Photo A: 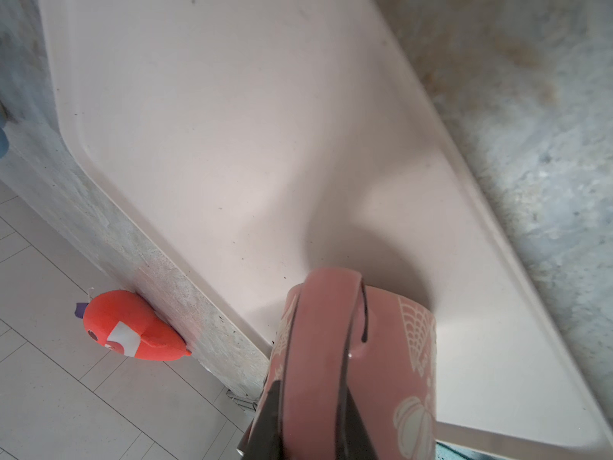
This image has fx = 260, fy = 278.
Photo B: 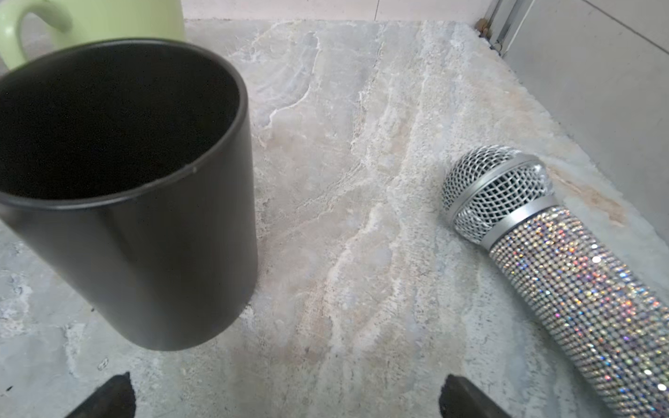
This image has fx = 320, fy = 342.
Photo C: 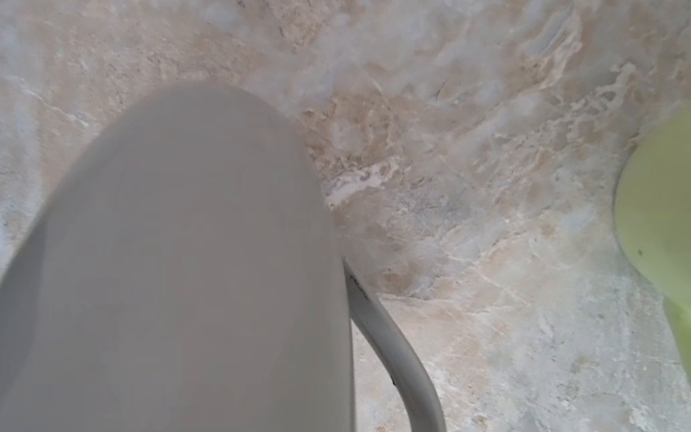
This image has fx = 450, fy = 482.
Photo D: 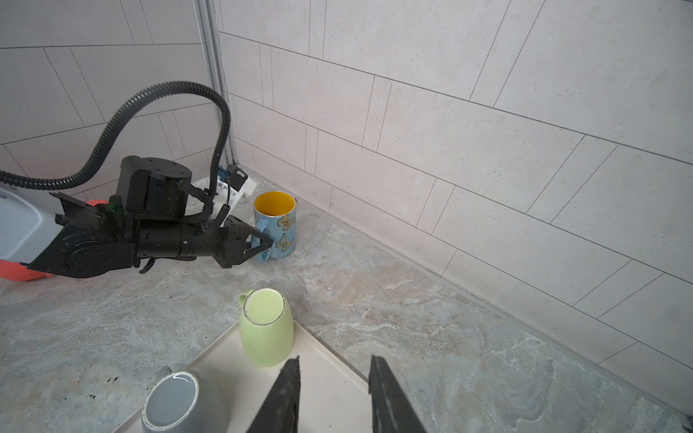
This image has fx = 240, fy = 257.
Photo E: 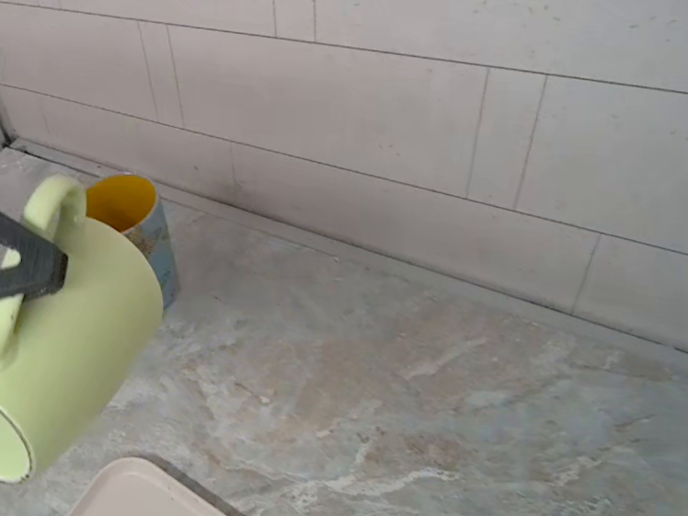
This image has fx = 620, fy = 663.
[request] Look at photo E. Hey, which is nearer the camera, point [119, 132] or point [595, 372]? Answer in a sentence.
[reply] Comparing how far point [119, 132] and point [595, 372] are from the camera, the nearer is point [595, 372].
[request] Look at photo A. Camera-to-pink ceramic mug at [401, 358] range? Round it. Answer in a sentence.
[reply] The depth at the pink ceramic mug at [401, 358] is 9 centimetres.
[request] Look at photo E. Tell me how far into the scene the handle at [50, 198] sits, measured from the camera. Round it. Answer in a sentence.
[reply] The handle at [50, 198] lies at roughly 24 centimetres from the camera.
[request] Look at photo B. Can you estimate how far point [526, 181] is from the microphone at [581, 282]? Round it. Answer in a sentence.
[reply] The direct distance between the microphone at [581, 282] and point [526, 181] works out to 5 centimetres.
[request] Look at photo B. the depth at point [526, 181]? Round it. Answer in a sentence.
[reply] The estimated depth of point [526, 181] from the camera is 17 centimetres.
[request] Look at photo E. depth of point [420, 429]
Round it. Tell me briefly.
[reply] Along the camera's viewing axis, point [420, 429] is 54 centimetres out.
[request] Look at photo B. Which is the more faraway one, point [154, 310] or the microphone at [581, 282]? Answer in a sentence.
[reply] Comparing point [154, 310] with the microphone at [581, 282], the object at greater depth is the microphone at [581, 282].
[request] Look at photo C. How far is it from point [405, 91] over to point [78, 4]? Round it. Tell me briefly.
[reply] distance from point [405, 91] to point [78, 4] is roughly 11 centimetres
